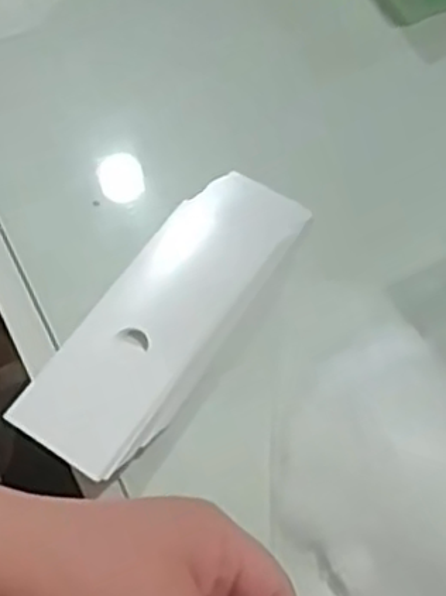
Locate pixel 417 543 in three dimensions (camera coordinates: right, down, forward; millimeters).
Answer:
(85, 108, 383)

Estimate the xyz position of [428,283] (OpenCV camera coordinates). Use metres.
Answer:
(0.108, -0.008, 0.459)

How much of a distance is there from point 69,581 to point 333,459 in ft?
0.480

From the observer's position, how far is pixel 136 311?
1.375 ft

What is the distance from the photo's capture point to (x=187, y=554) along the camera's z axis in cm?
32.3

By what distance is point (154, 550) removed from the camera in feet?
1.047

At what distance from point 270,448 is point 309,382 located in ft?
0.125

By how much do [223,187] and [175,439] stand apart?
13.8 cm

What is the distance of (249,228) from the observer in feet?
1.478

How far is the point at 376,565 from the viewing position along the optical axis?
0.380 m

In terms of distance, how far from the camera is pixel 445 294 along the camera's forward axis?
17.97 inches

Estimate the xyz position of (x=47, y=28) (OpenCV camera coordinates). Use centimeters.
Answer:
(-11.0, -16.8, 53.8)

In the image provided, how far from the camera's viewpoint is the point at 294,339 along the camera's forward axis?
1.410 feet

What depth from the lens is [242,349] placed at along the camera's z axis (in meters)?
0.425

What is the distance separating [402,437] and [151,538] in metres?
0.143

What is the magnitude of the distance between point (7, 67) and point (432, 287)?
0.286 meters

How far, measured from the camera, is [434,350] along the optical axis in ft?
1.440
